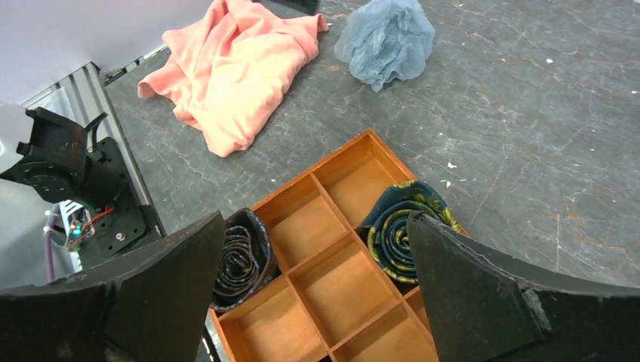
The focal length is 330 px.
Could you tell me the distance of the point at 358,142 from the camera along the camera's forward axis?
1.263ft

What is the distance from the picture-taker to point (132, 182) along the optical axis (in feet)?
1.584

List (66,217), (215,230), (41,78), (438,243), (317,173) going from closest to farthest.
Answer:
1. (438,243)
2. (215,230)
3. (317,173)
4. (66,217)
5. (41,78)

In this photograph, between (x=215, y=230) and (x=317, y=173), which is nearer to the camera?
(x=215, y=230)

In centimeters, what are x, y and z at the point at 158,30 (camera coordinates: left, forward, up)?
(32.2, 65.4, 30.7)

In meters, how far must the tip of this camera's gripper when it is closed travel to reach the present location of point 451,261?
0.065

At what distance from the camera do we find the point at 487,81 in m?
0.433

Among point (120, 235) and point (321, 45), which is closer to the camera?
point (120, 235)

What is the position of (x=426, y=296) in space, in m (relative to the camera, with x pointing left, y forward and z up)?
(-0.042, 0.126, -0.044)

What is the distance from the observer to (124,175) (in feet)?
1.573

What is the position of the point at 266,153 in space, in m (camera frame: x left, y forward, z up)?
(0.073, 0.458, 0.040)

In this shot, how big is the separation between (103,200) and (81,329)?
1.508 ft

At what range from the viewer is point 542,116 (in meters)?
0.398

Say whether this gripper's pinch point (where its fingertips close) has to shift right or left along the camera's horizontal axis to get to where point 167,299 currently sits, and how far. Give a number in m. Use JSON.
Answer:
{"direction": "left", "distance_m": 0.042}

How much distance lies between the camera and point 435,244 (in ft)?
0.378

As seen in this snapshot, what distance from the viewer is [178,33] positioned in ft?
1.874

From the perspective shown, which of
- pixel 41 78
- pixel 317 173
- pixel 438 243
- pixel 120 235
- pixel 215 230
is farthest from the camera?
pixel 41 78

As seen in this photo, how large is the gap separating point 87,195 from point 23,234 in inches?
6.74

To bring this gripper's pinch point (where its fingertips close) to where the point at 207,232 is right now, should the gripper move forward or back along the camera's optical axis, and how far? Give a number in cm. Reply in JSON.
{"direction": "back", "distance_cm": 2.3}

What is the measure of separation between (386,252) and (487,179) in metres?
0.161

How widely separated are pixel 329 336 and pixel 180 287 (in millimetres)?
270

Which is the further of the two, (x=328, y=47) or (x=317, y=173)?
(x=328, y=47)

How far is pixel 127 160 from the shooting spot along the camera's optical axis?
19.80 inches

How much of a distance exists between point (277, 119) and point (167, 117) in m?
0.192

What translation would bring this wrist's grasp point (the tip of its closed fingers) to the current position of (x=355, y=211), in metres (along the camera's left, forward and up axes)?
(-0.047, 0.246, -0.019)

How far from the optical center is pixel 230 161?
0.466 meters

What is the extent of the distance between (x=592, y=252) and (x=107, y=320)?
1.370 ft
